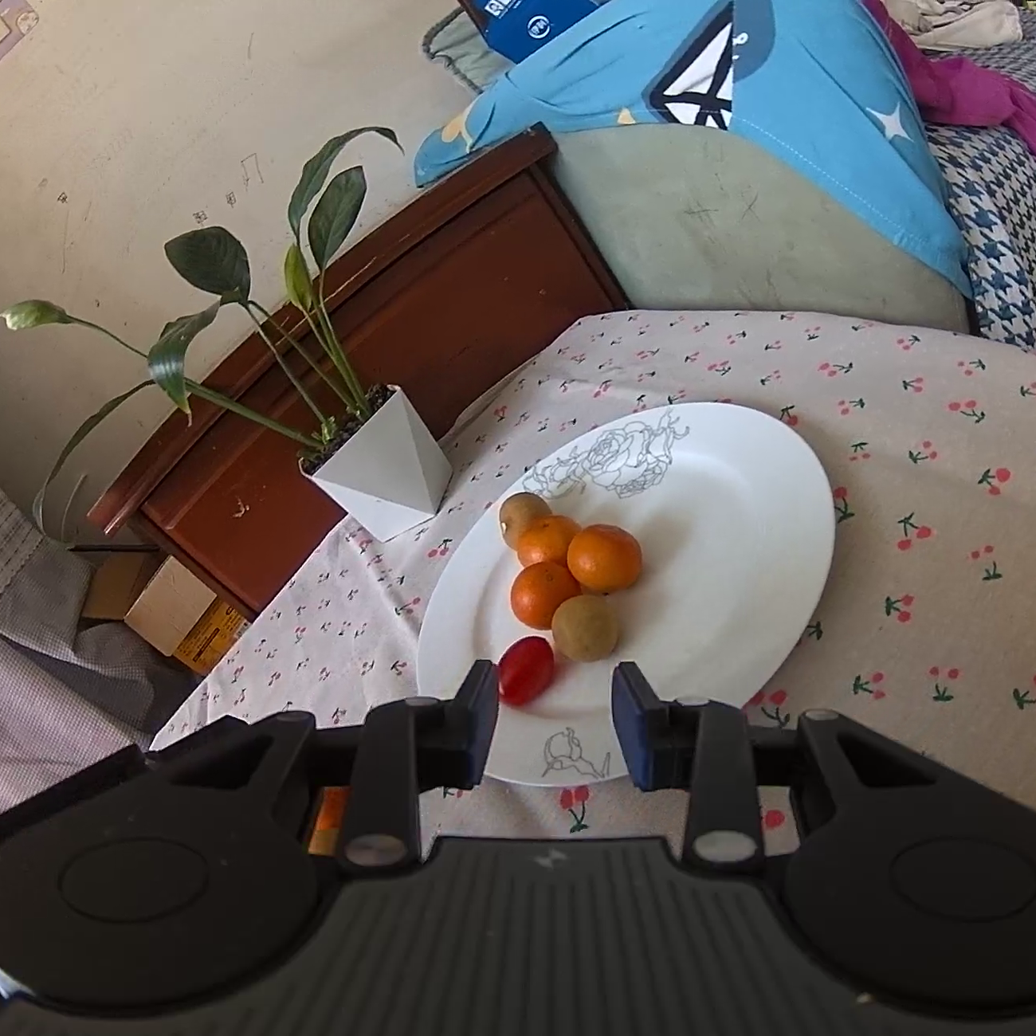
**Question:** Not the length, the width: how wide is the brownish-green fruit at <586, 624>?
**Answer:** The brownish-green fruit at <586, 624> has a width of 2.6 centimeters.

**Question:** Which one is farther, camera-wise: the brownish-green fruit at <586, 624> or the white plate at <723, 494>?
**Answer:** Depth comparison of the brownish-green fruit at <586, 624> and the white plate at <723, 494>: the farther is the white plate.

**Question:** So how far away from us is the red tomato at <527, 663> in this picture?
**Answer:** Along the camera's viewing axis, the red tomato at <527, 663> is 23.3 centimeters out.

